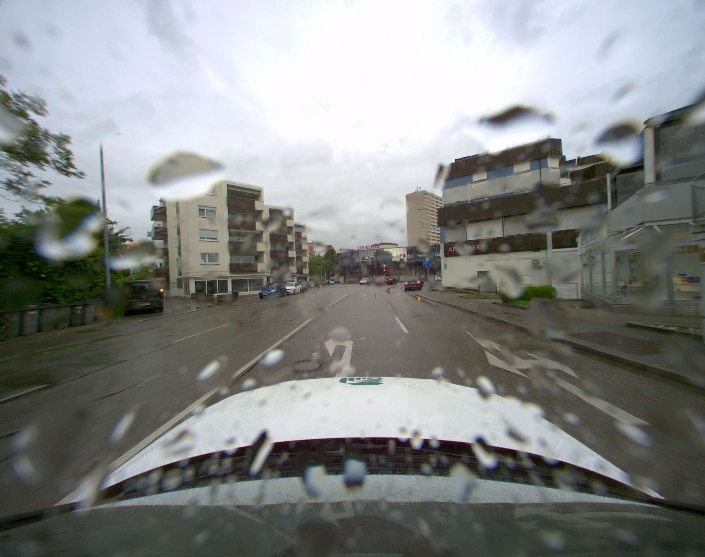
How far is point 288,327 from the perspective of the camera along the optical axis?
334 inches

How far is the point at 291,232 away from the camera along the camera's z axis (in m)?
48.5

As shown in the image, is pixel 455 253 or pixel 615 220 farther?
pixel 455 253

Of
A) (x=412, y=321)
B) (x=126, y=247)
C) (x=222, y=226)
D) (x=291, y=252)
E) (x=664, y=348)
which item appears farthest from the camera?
(x=291, y=252)

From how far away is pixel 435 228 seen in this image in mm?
25944

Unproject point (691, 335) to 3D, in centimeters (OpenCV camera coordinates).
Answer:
(662, 114, 522)

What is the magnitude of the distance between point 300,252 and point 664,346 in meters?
61.0

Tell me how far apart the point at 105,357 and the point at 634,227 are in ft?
59.5

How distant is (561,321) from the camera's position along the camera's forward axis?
303 inches

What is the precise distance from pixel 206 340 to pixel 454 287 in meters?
26.3

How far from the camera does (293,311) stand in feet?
42.0

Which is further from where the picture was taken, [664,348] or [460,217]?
[460,217]

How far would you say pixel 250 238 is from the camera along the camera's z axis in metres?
36.5

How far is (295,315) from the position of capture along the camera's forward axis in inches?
449

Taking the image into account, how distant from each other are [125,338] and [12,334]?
3067 millimetres

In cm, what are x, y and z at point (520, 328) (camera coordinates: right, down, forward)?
(470, 146, 762)

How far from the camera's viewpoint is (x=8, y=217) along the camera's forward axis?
33.7 ft

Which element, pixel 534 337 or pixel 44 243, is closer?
pixel 534 337

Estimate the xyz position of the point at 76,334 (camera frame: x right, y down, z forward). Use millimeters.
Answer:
(-9846, 1984, 9256)

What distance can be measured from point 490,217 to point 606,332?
24.1 m

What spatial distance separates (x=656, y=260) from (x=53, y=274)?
22.8 metres

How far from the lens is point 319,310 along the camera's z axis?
12.8 m

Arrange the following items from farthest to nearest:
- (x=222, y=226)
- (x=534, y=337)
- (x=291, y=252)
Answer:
(x=291, y=252)
(x=222, y=226)
(x=534, y=337)
